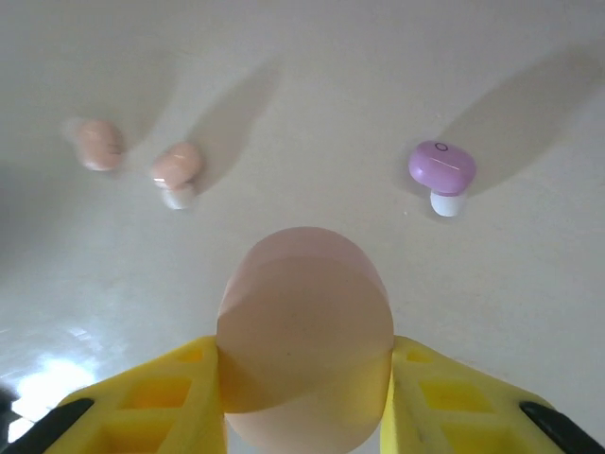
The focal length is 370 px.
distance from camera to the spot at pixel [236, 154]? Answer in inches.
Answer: 6 inches
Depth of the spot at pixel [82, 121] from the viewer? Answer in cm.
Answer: 16 centimeters
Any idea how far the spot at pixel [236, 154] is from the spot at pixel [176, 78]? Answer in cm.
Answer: 4 centimeters
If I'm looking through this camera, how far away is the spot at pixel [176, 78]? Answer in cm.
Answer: 15 centimeters
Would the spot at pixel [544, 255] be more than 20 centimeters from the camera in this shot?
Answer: no
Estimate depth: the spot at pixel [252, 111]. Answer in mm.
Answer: 143 millimeters
